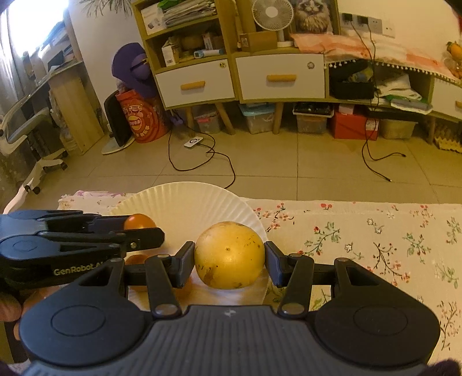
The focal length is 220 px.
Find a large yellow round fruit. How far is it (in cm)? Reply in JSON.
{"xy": [230, 251], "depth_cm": 12.3}
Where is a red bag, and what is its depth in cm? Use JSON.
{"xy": [145, 115], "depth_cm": 111.1}
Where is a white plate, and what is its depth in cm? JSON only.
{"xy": [183, 209], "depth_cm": 24.5}
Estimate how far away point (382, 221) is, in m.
0.203
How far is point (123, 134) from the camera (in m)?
1.196
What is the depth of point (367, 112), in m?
0.748
